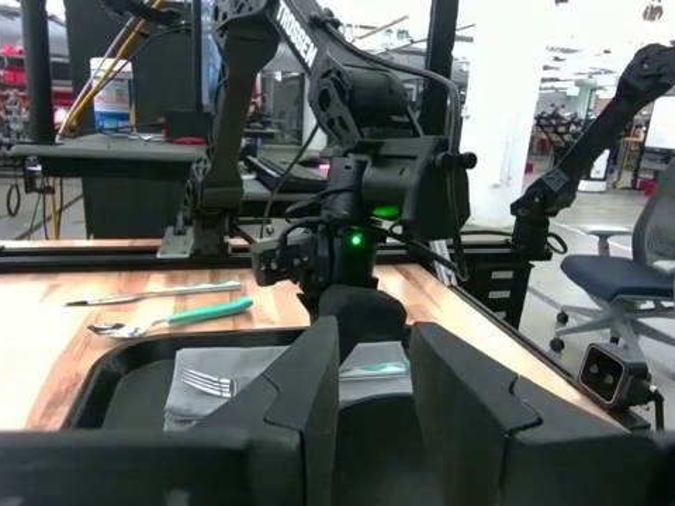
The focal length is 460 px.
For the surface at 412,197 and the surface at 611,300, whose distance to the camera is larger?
The surface at 611,300
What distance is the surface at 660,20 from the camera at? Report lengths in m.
Around 4.463 m
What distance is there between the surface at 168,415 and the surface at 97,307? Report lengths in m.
Around 0.271 m
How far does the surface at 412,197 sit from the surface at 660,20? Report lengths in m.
Around 5.642 m
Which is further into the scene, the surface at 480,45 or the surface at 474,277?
The surface at 480,45
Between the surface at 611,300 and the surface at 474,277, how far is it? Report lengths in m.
Around 1.484 m
